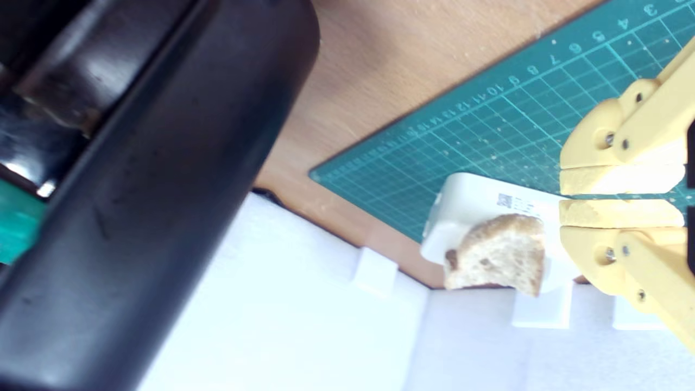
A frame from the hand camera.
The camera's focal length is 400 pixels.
quick check: the bread or the surface at x=557, y=87 closer to cam? Answer in a sentence.
=> When the bread and the surface at x=557, y=87 are compared by distance to the camera, the closer is the surface at x=557, y=87.
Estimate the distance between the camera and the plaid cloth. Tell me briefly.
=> This photo doesn't show any plaid cloth.
